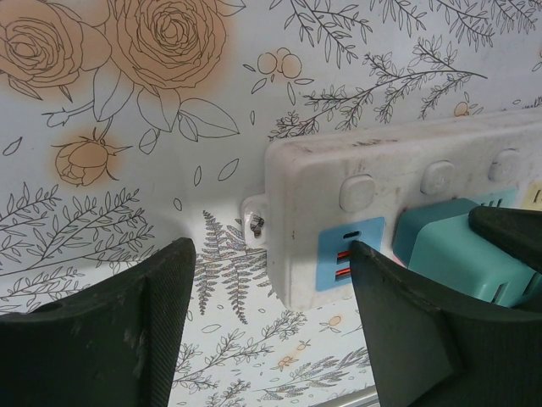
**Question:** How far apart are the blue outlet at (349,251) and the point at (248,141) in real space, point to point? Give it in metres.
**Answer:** Roughly 0.07 m.

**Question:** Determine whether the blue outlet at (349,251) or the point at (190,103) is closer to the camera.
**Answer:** The point at (190,103).

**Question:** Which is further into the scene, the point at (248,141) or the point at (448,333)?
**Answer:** The point at (248,141).

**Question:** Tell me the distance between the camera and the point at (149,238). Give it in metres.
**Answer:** Roughly 0.15 m.

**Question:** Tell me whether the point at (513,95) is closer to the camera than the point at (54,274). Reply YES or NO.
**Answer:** NO.

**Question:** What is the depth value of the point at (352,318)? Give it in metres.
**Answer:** Roughly 0.22 m.

